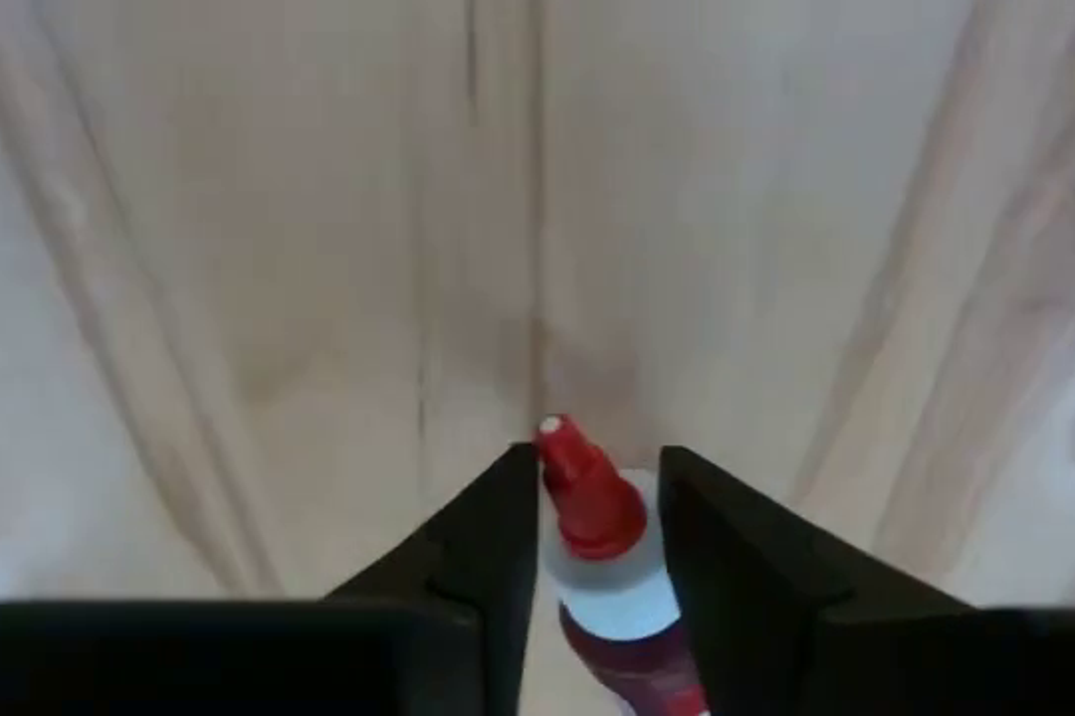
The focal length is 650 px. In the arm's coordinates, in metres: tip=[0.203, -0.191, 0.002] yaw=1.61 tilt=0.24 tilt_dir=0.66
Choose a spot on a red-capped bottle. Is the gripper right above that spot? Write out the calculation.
Red-capped bottle: pixel (600, 547)
Spot straight below the gripper: (603, 472)
Error right in the picture ≈ -0.002 m
Error up in the picture ≈ -0.008 m
Picture right, in the arm's axes = (cos(yaw), sin(yaw)) = (cos(1.61), sin(1.61)) = (-0.039, 0.999)
Picture up, in the arm's axes = (-sin(yaw), cos(yaw)) = (-0.999, -0.039)
Move = error right × picture right + error up × picture up = -0.002 × (-0.039, 0.999) + (-0.008) × (-0.999, -0.039) = (0.008, -0.002) m
New position = tip + move = (0.203, -0.191) + (0.008, -0.002) = (0.211, -0.193) m
Distance to move = √(0.008² + (-0.002)²) = 0.008 m
Lined up (within 0.02 m)? 0.008 < 0.02, so yes
